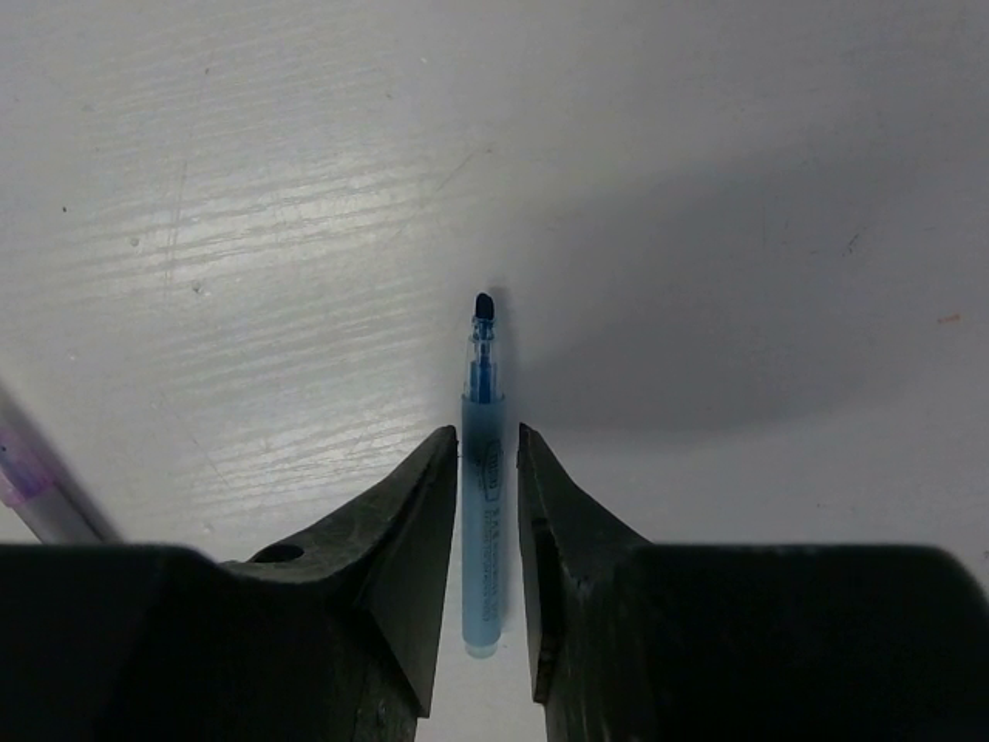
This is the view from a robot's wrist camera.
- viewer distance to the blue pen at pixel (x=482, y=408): 0.15 m
